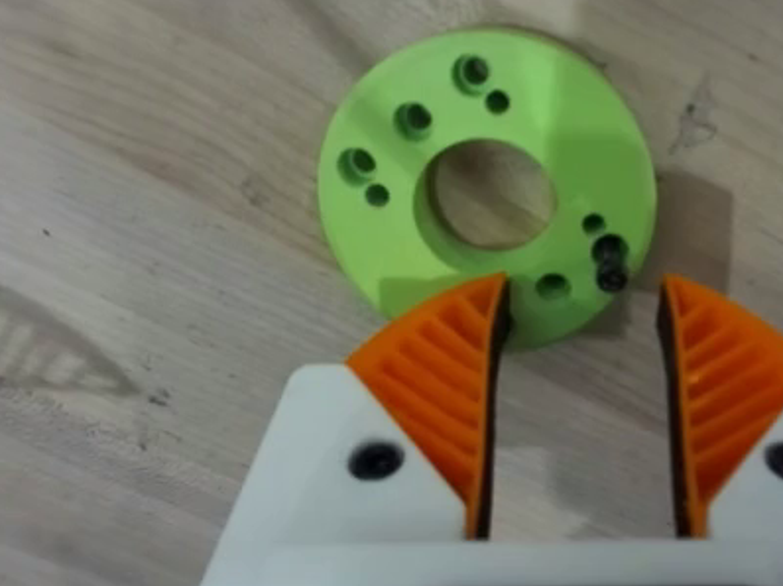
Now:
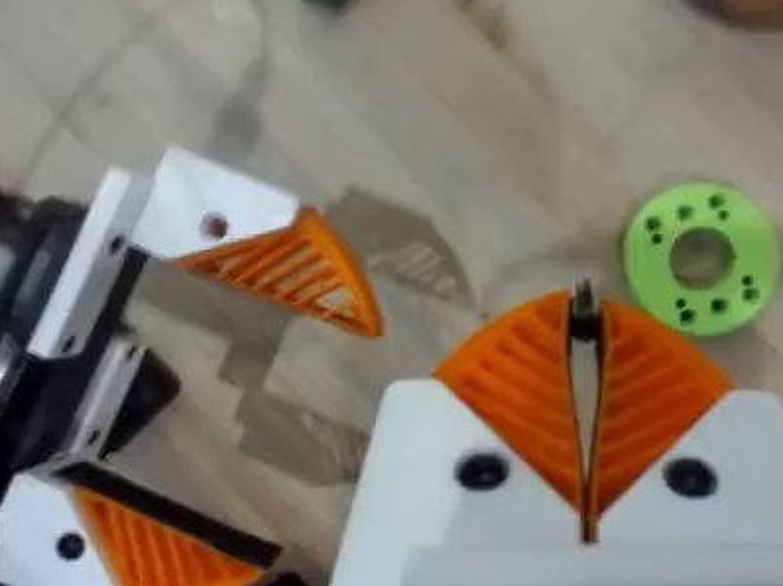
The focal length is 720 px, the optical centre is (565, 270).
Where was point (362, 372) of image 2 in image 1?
[27, 526]
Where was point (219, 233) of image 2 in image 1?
out of view
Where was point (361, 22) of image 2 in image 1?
out of view
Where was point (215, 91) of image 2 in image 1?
out of view
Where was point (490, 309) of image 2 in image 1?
[167, 384]
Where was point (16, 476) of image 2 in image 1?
out of view
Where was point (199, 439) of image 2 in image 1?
out of view
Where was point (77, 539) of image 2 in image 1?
out of view
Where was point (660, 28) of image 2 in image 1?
out of view
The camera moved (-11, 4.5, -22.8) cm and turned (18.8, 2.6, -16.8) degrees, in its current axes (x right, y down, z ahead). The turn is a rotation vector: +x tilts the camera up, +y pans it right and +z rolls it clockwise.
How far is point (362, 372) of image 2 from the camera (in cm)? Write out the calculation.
Same point in image 1: (27, 526)
Lens distortion: small
Without the rotation = (27, 526) rotated by (-18.8, -2.6, 16.8) degrees = (-216, 629)
Parallax in x = -216 - 362 = -578 px
Pixels from centre = -216 - 565 = -781 px
Depth = (focal length · move right - pixels from centre · move ahead) / parallax = (720 · (-11) - (-781) · (-22.8)) / (-578) = (-7920 - 17806.8) / (-578) = -25726.8 / (-578) = 44.5 cm
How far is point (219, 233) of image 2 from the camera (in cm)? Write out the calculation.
Same point in image 1: out of view, so can't triangulate
Depth ≈ 27.3 cm
